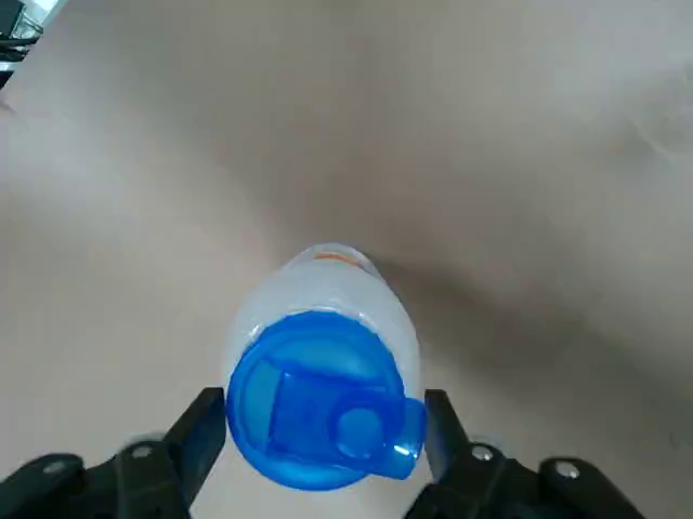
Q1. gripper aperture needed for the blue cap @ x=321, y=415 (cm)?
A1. 5.9cm

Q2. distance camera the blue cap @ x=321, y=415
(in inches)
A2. 5.3in

